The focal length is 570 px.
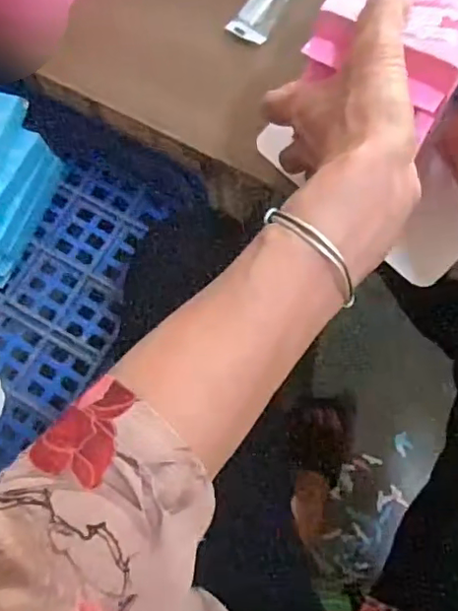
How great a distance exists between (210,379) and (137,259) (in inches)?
12.88

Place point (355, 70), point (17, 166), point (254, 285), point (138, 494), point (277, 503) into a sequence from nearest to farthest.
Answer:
1. point (138, 494)
2. point (254, 285)
3. point (355, 70)
4. point (17, 166)
5. point (277, 503)

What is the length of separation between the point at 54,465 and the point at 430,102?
260mm

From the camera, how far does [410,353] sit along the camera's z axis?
811 millimetres

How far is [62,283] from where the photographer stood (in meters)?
0.532

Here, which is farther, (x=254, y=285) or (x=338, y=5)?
(x=338, y=5)

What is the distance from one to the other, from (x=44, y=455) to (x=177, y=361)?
6.4cm

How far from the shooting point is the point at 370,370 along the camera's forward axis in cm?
79.9

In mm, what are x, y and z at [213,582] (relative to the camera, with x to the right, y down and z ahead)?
(-19, 323, 658)

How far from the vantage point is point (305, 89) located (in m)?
0.325

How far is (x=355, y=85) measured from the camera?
11.18 inches

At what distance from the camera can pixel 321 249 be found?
0.254 m

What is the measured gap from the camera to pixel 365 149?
0.264m

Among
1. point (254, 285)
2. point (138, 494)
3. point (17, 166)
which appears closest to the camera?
point (138, 494)

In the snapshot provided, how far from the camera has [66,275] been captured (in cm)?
53.4

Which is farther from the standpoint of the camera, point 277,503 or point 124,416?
point 277,503

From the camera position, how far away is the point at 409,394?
79.8 centimetres

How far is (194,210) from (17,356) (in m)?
0.213

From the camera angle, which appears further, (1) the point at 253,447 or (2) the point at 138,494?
(1) the point at 253,447

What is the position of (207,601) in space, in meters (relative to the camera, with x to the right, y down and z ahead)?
(-0.015, 0.200, 0.382)

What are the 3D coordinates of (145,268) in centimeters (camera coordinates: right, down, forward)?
(-8.0, -3.4, 54.1)

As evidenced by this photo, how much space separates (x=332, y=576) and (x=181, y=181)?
20.36 inches

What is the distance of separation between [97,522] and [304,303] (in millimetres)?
125
